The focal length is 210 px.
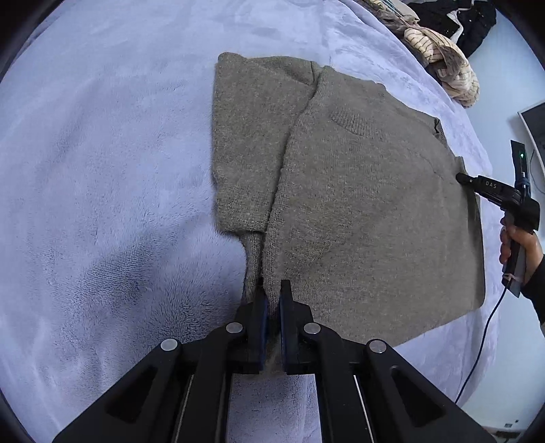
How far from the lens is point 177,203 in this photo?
113 millimetres

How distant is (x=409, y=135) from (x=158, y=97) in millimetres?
270

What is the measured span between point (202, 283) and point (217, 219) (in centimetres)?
3.7

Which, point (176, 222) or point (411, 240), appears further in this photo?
point (411, 240)

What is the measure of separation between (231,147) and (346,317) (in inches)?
5.53

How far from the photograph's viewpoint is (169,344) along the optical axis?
0.208 ft

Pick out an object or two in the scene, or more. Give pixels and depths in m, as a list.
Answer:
- pale lavender plush blanket (102,170): 0.094 m
- taupe-brown knitted sweater (358,190): 0.151 m

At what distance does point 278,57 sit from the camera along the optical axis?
160 mm

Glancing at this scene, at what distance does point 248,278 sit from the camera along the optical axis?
0.12 m

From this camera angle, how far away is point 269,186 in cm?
12.9

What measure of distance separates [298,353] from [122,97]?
0.630 ft

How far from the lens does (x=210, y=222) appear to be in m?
0.12

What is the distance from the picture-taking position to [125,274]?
0.299ft

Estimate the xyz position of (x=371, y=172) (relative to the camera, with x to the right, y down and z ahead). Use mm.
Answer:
(82, -50, 160)

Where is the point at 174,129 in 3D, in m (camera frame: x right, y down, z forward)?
(-0.066, -0.068, 0.116)

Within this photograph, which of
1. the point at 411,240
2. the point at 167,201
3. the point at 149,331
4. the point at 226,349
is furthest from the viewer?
the point at 411,240

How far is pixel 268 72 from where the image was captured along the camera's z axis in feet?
0.49

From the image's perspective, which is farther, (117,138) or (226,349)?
(117,138)
